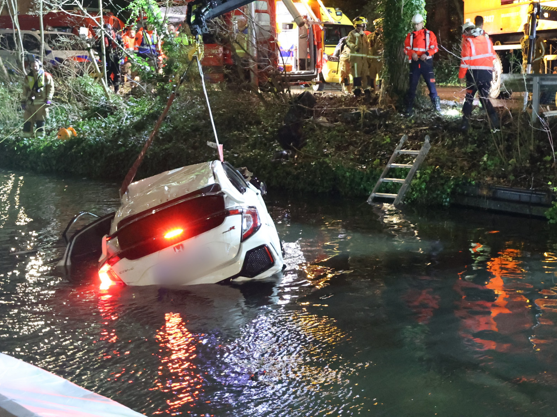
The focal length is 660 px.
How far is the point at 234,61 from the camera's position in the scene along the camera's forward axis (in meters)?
16.5

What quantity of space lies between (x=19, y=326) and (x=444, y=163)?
8092mm

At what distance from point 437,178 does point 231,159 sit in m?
5.34

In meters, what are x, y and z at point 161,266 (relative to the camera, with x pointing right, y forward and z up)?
(-1.18, 6.64, -0.58)

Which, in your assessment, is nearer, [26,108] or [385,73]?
[385,73]

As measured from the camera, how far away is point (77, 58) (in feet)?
74.6

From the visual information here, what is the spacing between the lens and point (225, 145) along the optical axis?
15.9m

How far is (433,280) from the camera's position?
24.3 feet

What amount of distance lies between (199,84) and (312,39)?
342 cm

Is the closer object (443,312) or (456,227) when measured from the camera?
(443,312)

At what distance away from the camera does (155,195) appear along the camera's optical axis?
7.21m

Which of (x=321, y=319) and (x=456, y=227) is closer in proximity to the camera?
(x=321, y=319)

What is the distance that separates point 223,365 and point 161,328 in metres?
1.10

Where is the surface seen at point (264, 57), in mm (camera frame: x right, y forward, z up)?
(-344, 16136, 3695)

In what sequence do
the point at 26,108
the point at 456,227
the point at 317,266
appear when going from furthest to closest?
the point at 26,108
the point at 456,227
the point at 317,266

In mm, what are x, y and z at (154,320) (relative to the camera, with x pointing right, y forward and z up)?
(-1200, 6395, -1082)

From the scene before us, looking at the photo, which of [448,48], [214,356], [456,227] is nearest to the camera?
[214,356]

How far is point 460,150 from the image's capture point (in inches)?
478

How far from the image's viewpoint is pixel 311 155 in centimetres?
1407

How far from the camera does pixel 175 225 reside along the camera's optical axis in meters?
6.55

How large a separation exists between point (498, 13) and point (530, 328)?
1559 cm

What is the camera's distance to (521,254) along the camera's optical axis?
8418mm

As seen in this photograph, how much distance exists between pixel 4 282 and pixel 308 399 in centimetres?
489
